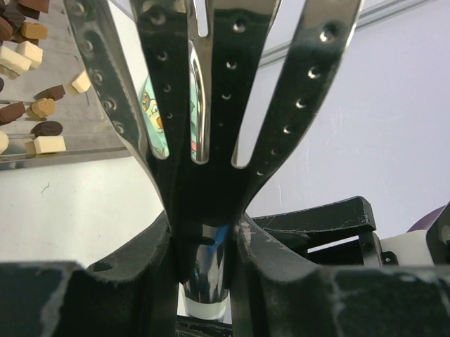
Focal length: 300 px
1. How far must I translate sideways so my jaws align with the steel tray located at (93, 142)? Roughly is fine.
18 cm left
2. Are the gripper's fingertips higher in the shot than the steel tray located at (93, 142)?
no
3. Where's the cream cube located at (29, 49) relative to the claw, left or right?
left
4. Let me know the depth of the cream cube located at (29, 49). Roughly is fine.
~39 cm
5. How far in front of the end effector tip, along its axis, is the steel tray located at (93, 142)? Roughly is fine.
~25 cm
